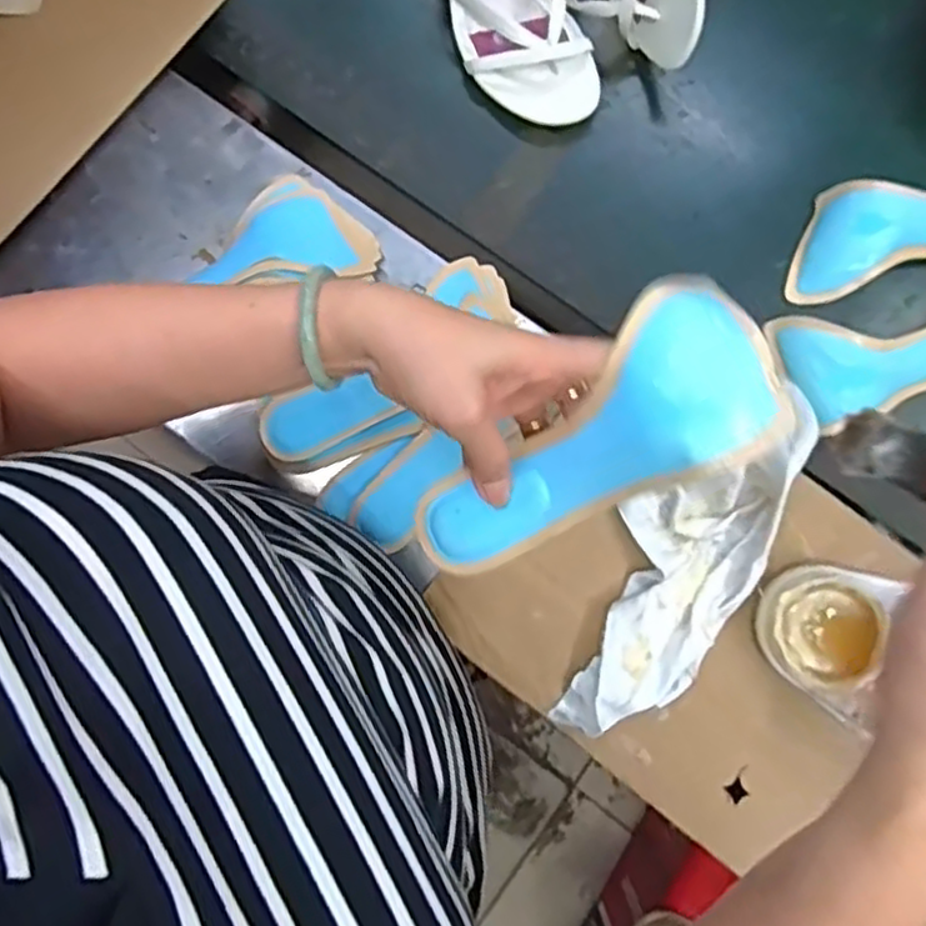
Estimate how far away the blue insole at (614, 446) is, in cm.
37.5
